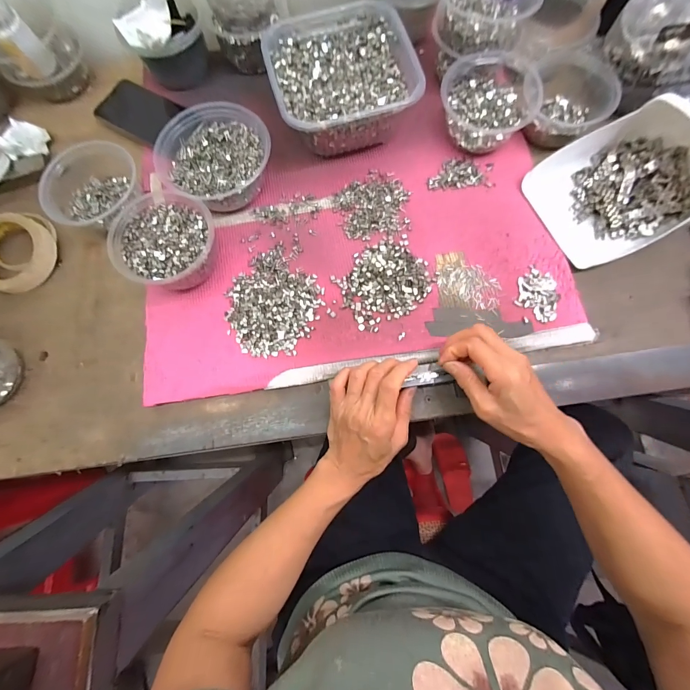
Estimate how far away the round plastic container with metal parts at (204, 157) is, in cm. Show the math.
Endpoints: (153, 154), (270, 154)
Actual size ≈ 15.0 cm
Apparent size = 270 − 153 = 117 px
Focal length ≈ 330 px
Depth = focal length × actual size ÷ apparent size = 330 × 15.0 ÷ 117 = 42.3 cm
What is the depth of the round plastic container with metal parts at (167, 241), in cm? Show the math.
Endpoints: (106, 241), (215, 241)
Actual size ≈ 13.0 cm
Apparent size = 215 − 106 = 109 px
Depth = focal length × actual size ÷ apparent size = 330 × 13.0 ÷ 109 = 39.4 cm
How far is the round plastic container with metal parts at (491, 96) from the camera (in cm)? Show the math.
Endpoints: (489, 51), (489, 152)
Actual size ≈ 13.1 cm
Apparent size = 152 − 51 = 101 px
Depth = focal length × actual size ÷ apparent size = 330 × 13.1 ÷ 101 = 42.8 cm
